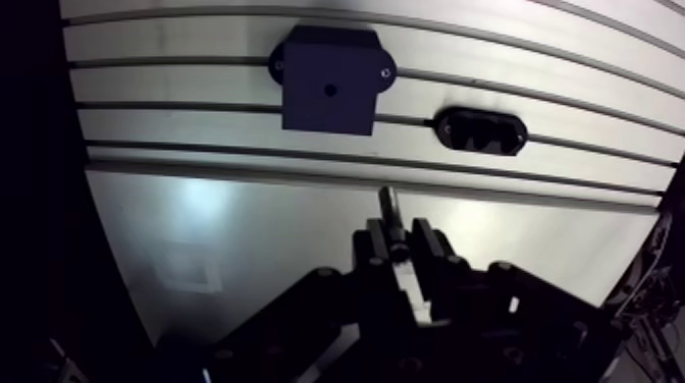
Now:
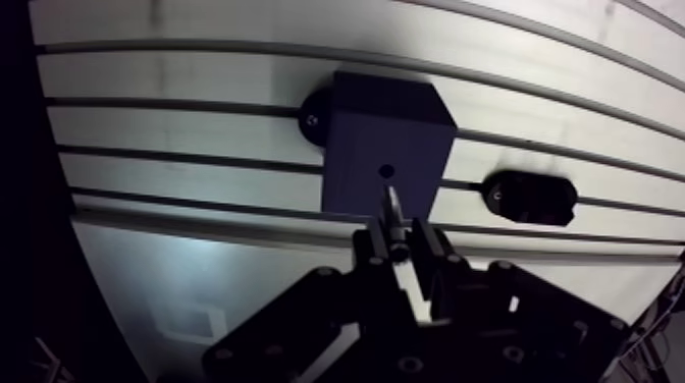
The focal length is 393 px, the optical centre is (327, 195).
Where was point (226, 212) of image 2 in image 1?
[216, 154]
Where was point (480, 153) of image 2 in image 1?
[427, 91]
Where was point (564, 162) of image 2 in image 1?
[509, 99]
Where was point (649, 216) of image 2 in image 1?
[612, 159]
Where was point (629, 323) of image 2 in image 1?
[613, 278]
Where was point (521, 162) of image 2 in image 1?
[467, 99]
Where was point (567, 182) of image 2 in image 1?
[516, 119]
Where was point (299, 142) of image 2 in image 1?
[271, 86]
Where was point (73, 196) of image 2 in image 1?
[88, 148]
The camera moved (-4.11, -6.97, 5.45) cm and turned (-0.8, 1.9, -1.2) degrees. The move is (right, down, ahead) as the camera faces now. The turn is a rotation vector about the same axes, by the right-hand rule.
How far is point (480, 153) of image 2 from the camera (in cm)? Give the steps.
In image 1: (427, 91)
Lens distortion: too large to triangulate
Depth ~ 31.2 cm
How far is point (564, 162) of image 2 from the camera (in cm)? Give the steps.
In image 1: (509, 99)
Lens distortion: too large to triangulate
Depth ~ 31.4 cm
